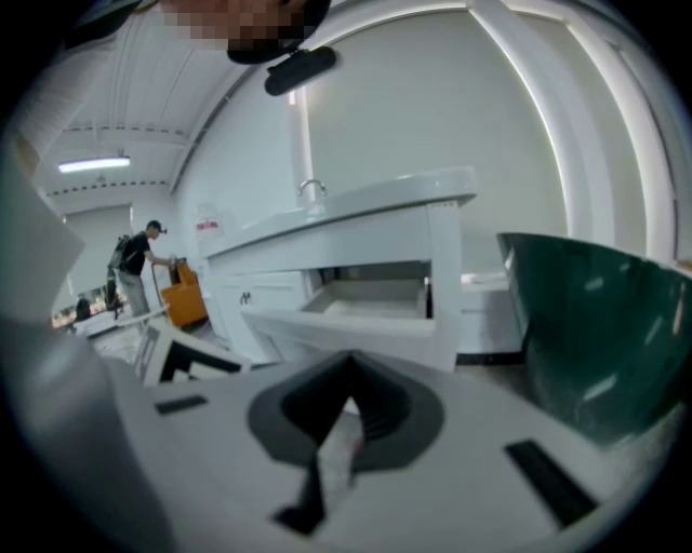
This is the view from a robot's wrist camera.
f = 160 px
**Question:** Give the pixel coordinates of a faucet.
**Answer:** (311, 180)

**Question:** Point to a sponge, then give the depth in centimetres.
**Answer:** I can't see the sponge here.

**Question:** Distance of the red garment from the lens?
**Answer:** I don't see the red garment anywhere in the frame.

**Question:** Can you tell how far the point at (243, 342) is from the camera?
**Answer:** The distance from the camera to the point at (243, 342) comes out to 64.6 cm.

**Question:** For this image, determine the depth of the point at (237, 198).
**Answer:** From the lens, the point at (237, 198) is about 123.6 cm away.

